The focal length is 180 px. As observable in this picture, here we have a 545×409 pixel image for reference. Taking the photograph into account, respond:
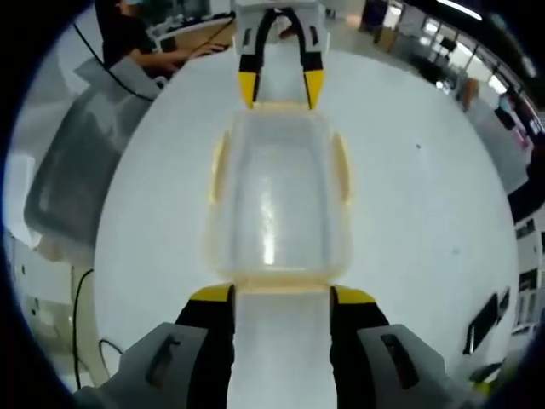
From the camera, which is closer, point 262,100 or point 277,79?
point 262,100

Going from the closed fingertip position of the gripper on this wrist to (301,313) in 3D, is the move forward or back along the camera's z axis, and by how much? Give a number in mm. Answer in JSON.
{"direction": "forward", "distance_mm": 38}

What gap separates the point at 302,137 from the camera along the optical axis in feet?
0.830

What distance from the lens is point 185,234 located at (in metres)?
0.195

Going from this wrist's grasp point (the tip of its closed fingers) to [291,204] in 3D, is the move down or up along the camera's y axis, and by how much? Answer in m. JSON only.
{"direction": "up", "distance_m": 0.059}

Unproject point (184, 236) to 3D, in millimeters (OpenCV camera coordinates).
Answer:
(-115, 35, 194)

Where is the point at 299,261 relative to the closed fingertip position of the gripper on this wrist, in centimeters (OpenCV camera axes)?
(0.9, 0.2, 6.0)

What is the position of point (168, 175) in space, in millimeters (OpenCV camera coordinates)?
(-164, -47, 227)

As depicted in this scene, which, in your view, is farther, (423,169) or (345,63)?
(345,63)

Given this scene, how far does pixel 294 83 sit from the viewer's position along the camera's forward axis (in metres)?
0.315

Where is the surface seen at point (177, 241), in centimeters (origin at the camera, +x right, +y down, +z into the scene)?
(-12.4, 4.1, 19.1)

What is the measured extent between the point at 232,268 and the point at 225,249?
0.023 metres

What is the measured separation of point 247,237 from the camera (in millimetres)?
196

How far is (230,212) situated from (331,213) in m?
0.119

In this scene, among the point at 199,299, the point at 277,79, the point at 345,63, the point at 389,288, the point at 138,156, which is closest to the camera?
the point at 199,299

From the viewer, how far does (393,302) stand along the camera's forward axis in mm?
166

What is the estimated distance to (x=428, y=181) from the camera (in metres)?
0.234

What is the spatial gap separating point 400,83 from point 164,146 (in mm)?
681

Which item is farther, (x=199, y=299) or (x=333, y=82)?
(x=333, y=82)

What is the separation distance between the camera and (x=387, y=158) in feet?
0.805

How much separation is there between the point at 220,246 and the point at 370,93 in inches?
17.41

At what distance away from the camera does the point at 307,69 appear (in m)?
0.149

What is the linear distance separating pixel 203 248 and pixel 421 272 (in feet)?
0.928

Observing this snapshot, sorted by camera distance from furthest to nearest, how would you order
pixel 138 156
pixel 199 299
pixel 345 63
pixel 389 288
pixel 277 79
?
pixel 345 63 → pixel 277 79 → pixel 138 156 → pixel 389 288 → pixel 199 299

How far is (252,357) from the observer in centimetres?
14.4

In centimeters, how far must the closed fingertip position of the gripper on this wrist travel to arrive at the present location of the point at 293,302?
6.2

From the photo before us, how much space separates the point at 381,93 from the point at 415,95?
0.192 metres
